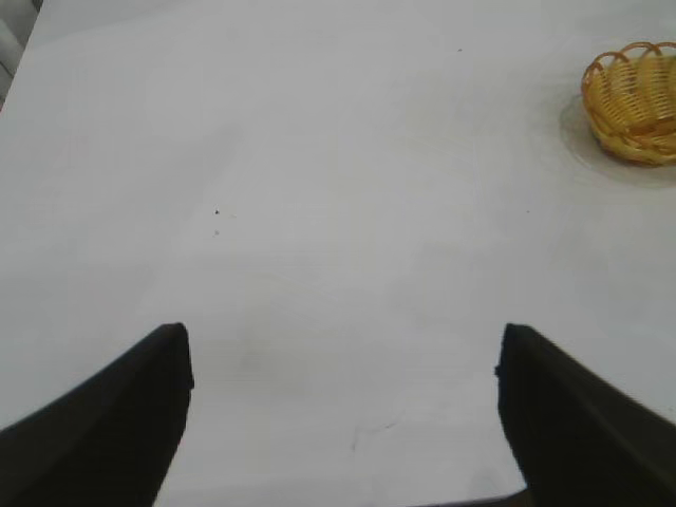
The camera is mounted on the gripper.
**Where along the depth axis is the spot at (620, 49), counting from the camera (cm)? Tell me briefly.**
It's roughly 53.9 centimetres from the lens.

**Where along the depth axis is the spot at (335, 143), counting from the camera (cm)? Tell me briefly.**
It's roughly 47.2 centimetres from the lens.

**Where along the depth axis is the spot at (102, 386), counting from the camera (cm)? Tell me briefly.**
It's roughly 9.2 centimetres from the lens.

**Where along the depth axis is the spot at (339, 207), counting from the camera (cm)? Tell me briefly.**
It's roughly 43.2 centimetres from the lens.

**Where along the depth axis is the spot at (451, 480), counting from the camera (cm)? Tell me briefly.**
It's roughly 31.9 centimetres from the lens.

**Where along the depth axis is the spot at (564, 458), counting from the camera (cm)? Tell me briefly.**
It's roughly 9.2 centimetres from the lens.

